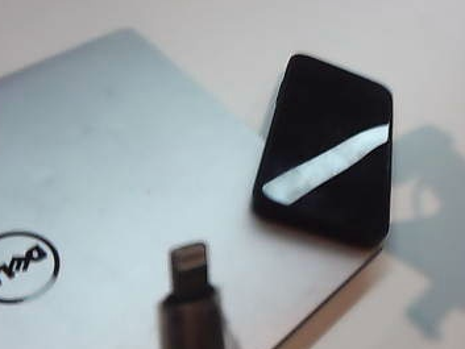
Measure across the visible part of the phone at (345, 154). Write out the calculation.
Physical size ≈ 8.0 cm
Endpoints: (269, 134), (391, 166)
Size in pixels = √((391 - 269)² + (166 - 134)²) = 126 px
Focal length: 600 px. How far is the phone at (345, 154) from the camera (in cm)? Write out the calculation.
Distance from the camera = focal length × physical size / size in pixels = 600 × 8.0 / 126 = 38.1 cm
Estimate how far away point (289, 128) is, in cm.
37.1
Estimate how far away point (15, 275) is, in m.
0.28
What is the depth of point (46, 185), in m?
0.32
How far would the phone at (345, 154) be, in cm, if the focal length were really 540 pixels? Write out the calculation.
Distance from the camera = focal length × physical size / size in pixels = 540 × 8.0 / 126 = 34.3 cm
